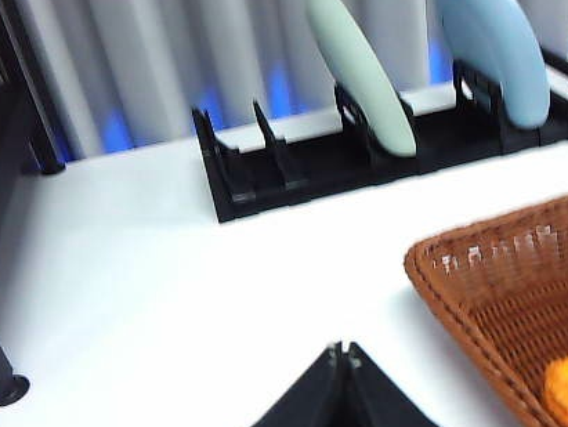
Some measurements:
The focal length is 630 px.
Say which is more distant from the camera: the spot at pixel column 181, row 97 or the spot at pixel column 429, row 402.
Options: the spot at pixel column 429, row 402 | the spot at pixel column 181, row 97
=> the spot at pixel column 181, row 97
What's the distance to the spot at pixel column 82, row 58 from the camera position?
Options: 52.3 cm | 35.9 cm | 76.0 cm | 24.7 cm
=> 76.0 cm
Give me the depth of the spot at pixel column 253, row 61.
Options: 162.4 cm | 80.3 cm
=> 80.3 cm
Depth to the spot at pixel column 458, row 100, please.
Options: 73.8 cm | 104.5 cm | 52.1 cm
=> 73.8 cm
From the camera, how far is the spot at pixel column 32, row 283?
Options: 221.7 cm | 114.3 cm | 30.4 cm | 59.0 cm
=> 59.0 cm
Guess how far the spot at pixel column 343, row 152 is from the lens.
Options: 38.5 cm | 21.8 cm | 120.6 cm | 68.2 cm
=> 68.2 cm
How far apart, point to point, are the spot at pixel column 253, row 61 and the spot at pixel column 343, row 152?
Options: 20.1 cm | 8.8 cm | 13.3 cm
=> 20.1 cm
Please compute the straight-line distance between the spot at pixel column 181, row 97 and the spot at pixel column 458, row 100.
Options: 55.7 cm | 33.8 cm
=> 33.8 cm
